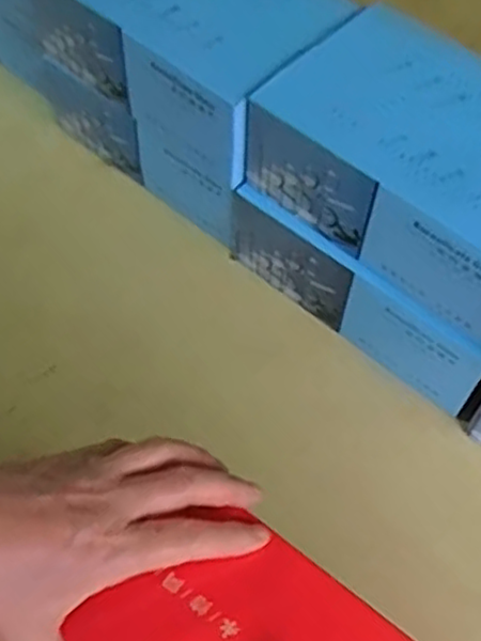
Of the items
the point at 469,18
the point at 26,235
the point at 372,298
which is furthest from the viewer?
the point at 469,18

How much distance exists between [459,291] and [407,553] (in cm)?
24.9

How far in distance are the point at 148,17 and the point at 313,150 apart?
0.22 m

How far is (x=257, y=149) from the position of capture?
2.236 ft

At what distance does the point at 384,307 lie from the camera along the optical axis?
69.0 centimetres

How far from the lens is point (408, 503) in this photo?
27.40 inches

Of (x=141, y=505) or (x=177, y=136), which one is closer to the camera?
(x=141, y=505)

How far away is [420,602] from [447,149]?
0.40 metres

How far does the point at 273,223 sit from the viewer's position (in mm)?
738

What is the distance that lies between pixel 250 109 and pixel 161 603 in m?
0.44

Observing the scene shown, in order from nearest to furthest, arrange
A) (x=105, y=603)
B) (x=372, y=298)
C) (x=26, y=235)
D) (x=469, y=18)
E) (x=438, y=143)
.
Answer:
(x=105, y=603) < (x=438, y=143) < (x=372, y=298) < (x=26, y=235) < (x=469, y=18)

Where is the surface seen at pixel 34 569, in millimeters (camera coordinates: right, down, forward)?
(-94, 114, 337)

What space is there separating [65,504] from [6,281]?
1.648 ft

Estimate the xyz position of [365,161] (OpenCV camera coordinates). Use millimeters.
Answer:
(104, -132, 610)

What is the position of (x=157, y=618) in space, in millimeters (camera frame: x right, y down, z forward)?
(-41, 147, 362)

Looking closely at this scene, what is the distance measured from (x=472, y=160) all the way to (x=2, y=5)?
607 millimetres

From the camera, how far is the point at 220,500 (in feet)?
1.28

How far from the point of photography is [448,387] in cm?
70.0

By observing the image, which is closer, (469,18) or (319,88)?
(319,88)

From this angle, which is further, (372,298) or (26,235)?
(26,235)

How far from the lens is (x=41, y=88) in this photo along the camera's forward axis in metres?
0.90

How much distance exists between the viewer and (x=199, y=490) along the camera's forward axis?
383mm

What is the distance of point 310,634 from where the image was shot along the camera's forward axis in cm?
36.6
